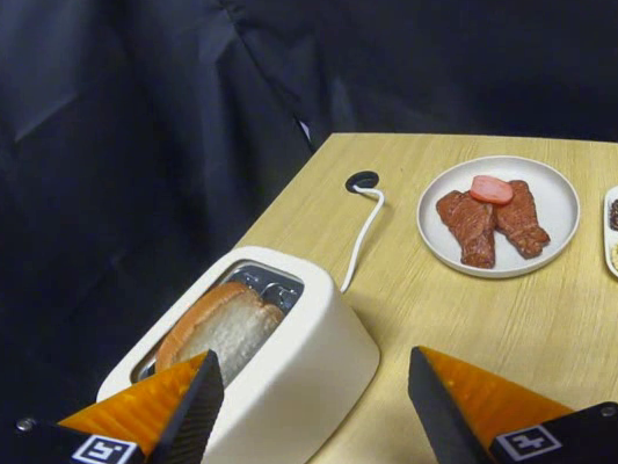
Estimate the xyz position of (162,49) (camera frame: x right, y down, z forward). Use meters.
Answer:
(-0.367, -0.511, 0.792)

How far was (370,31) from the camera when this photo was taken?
69.3 centimetres

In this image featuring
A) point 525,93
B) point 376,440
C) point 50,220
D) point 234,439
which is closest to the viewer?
point 234,439

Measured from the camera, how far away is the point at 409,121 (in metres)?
0.853

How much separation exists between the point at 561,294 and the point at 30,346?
1019mm

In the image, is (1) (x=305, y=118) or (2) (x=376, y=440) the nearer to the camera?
(2) (x=376, y=440)

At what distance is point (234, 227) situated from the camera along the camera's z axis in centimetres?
111.7

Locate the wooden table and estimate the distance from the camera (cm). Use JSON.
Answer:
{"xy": [603, 349], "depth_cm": 27.2}

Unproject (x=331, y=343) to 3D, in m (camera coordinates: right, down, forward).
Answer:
(0.016, 0.093, 0.263)

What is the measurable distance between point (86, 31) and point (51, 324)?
789 millimetres

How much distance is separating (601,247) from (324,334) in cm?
34.7

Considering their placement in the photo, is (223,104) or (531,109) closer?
(531,109)

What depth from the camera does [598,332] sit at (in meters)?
0.287

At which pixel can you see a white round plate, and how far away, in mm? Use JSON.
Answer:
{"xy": [557, 215], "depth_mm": 402}

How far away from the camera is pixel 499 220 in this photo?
425 mm

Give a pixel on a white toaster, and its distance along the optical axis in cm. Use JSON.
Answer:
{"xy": [284, 367], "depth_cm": 22.8}

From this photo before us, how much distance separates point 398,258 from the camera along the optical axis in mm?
476

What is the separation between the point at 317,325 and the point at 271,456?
14.3cm

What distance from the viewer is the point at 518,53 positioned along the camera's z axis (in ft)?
1.691

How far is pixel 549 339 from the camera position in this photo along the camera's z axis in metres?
0.313
